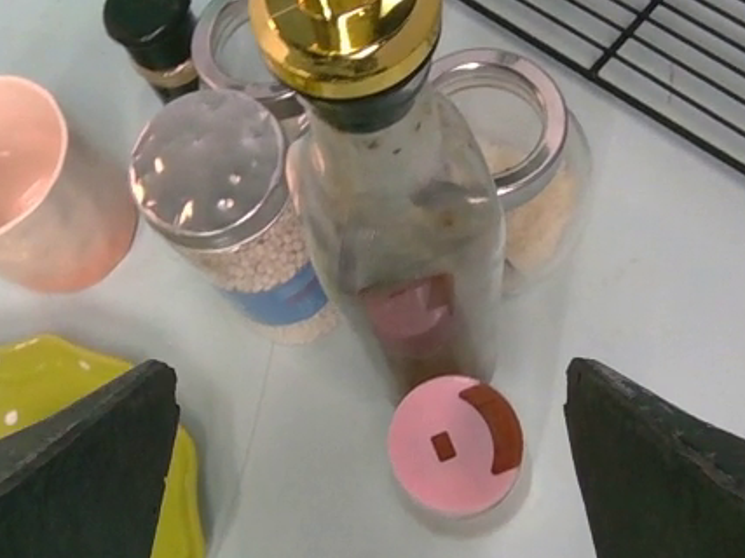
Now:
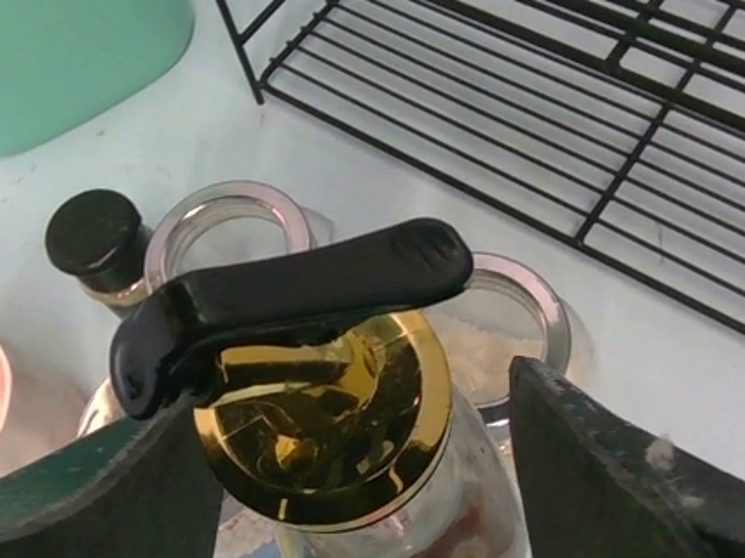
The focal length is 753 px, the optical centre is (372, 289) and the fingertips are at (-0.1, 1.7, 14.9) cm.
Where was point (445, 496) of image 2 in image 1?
[429, 150]
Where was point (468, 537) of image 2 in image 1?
[447, 203]
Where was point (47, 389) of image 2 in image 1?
[97, 159]
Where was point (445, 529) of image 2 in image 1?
[427, 182]
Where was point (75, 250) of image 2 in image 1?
[130, 21]
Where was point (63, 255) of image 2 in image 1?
[119, 25]
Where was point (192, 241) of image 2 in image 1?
[235, 28]
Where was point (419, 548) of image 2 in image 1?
[407, 189]
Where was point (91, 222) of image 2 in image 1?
out of view
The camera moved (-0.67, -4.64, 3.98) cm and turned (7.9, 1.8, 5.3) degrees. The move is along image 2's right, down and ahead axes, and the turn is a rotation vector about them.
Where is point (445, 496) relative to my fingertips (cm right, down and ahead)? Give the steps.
In image 1: (429, 150)
Lens distortion: small
With the camera's turn undone = (429, 150) rotated by (-7.9, -1.8, -5.3) degrees = (396, 252)
Parallax in y = 252 − 496 = -244 px
Pixels from centre = 252 − 289 = -37 px
Depth = (focal length × move down − pixels from centre × move ahead) / parallax = (753 × (-4.64) − (-37) × 3.98) / (-244) = (-3493.92 − (-147.26)) / (-244) = -3346.66 / (-244) = 13.7 cm
Right of the camera = (x − centre x) × depth / focal length = (445 − 372) × 13.7 / 753 = 1.3 cm
Down from the camera = (y − centre y) × depth / focal length = (496 − 289) × 13.7 / 753 = 3.8 cm
From the fingertips = (right, down, depth) − fingertips = (1.3, 3.8, 13.7) − (-0.1, 1.7, 14.9) = (1.4, 2.1, -1.2) cm
Would closing now pinch that exact spot? yes
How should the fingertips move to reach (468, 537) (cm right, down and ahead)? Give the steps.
In image 1: (447, 203)
Lens distortion: small
With the camera's turn undone = (447, 203) rotated by (-7.9, -1.8, -5.3) degrees = (419, 302)
Parallax in y = 302 − 537 = -235 px
Pixels from centre = 302 − 289 = 13 px
Depth = (focal length × move down − pixels from centre × move ahead) / parallax = (753 × (-4.64) − 13 × 3.98) / (-235) = (-3493.92 − 51.74) / (-235) = -3545.66 / (-235) = 15.1 cm
Right of the camera = (x − centre x) × depth / focal length = (468 − 372) × 15.1 / 753 = 1.9 cm
Down from the camera = (y − centre y) × depth / focal length = (537 − 289) × 15.1 / 753 = 5.0 cm
From the fingertips = (right, down, depth) − fingertips = (1.9, 5.0, 15.1) − (-0.1, 1.7, 14.9) = (2.0, 3.3, 0.2) cm
Would closing now pinch that exact spot? no
